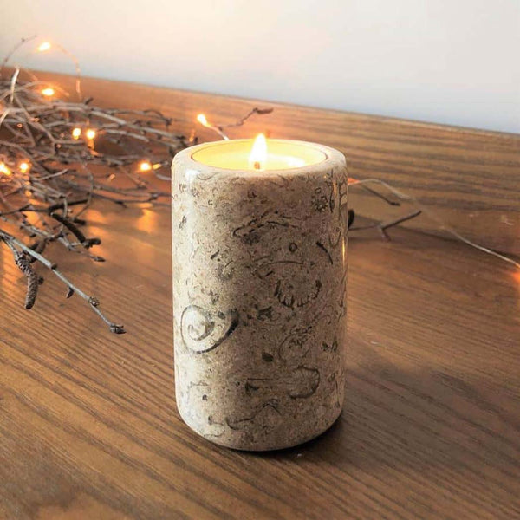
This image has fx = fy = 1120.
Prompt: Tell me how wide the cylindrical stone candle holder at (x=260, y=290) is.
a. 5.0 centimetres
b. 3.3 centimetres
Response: a

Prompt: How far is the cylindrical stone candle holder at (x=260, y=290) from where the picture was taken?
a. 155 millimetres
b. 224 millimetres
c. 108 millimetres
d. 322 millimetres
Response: d

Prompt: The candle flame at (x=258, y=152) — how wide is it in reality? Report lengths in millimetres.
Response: 5 millimetres

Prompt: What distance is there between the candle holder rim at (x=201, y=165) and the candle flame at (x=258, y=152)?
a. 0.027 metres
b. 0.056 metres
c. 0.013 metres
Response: a

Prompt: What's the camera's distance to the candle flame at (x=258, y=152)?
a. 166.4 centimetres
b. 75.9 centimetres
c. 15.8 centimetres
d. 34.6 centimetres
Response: d

